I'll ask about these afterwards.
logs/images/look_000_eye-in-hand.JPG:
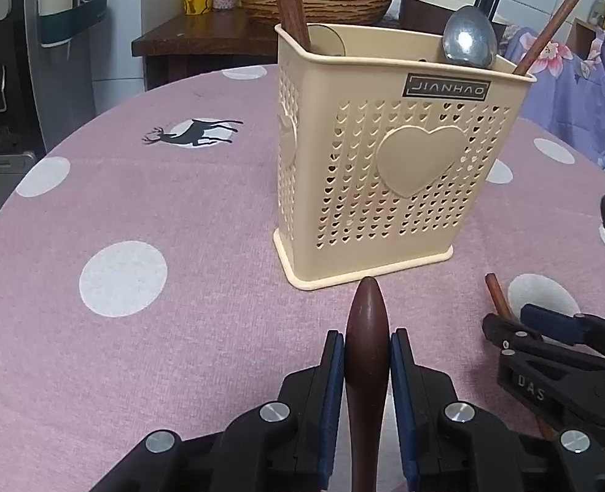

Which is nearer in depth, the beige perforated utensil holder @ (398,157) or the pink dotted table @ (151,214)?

the beige perforated utensil holder

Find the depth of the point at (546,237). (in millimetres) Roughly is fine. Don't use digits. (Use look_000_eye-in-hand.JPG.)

three hundred seven millimetres

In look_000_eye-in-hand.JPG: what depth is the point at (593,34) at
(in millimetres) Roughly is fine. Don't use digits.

eight hundred twelve millimetres

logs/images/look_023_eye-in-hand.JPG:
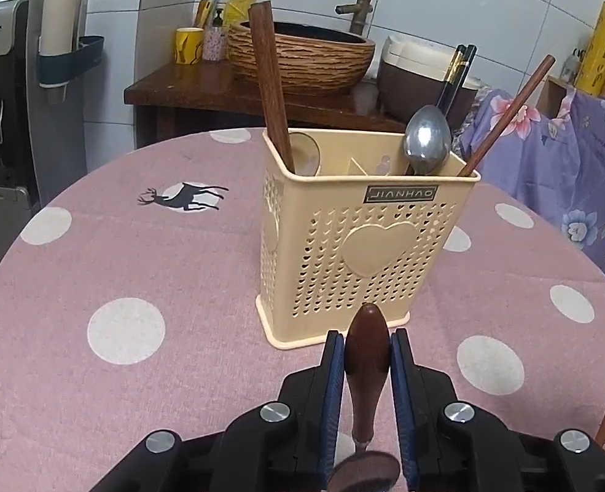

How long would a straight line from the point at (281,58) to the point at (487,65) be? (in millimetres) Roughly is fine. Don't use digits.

seven hundred ninety-seven millimetres

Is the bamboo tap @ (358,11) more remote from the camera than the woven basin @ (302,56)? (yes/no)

yes

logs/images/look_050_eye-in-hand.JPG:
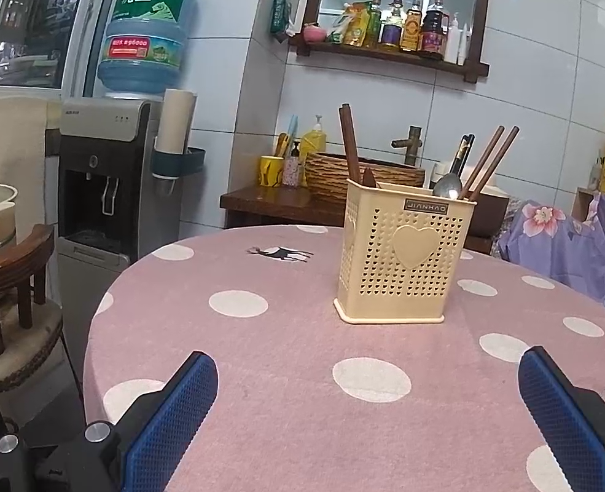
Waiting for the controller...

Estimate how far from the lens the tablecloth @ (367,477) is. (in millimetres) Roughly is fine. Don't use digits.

two hundred seven millimetres

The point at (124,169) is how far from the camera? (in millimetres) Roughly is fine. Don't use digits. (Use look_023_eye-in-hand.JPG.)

four hundred seventy-five millimetres

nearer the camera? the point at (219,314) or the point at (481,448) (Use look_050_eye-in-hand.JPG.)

the point at (481,448)

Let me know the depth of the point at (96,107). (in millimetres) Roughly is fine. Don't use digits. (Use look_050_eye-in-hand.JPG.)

eight hundred fifty-six millimetres

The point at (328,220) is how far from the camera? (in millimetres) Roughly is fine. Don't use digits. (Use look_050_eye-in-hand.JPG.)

one thousand thirty-four millimetres

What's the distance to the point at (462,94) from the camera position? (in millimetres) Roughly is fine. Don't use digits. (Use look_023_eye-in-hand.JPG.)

seven hundred twenty-two millimetres

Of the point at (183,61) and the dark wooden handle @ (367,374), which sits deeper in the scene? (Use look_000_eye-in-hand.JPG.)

the point at (183,61)

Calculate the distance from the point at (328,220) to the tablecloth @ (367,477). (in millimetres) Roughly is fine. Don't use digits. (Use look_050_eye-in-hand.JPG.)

eight hundred fifty-seven millimetres

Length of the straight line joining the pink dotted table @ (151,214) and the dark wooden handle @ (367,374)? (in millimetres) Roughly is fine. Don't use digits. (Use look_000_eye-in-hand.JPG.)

two hundred forty-two millimetres

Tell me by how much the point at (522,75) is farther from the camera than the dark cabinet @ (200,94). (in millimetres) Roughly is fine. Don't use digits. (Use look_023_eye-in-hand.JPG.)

three hundred twenty millimetres

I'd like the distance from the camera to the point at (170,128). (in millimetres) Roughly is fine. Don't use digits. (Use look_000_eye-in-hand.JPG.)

three hundred ninety-eight millimetres

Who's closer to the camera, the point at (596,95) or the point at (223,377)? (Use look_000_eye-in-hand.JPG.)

the point at (223,377)

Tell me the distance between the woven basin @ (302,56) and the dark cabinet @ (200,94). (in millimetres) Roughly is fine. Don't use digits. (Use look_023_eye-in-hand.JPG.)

two hundred thirty-eight millimetres

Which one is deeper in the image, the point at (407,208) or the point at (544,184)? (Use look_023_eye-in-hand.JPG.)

the point at (544,184)

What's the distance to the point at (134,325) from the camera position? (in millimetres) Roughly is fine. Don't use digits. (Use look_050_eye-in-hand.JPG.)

three hundred fifty-three millimetres

